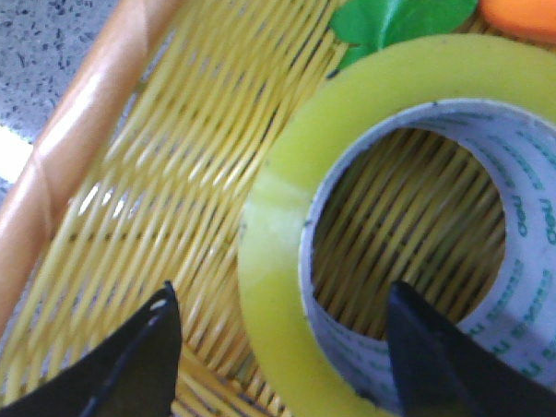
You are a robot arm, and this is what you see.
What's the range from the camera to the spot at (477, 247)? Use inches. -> 6.5
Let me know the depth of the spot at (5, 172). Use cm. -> 16.5
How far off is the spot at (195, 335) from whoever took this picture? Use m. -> 0.160
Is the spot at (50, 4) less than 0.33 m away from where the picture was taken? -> Yes
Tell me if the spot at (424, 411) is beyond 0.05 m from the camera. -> Yes
